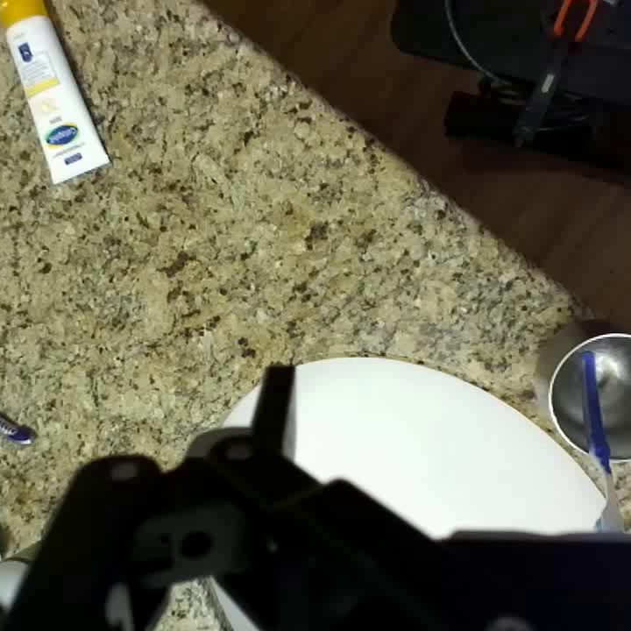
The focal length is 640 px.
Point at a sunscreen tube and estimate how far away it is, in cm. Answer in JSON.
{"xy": [67, 138], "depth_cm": 58.9}
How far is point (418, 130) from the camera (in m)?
1.443
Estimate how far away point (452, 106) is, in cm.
135.7
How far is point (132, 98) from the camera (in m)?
0.583
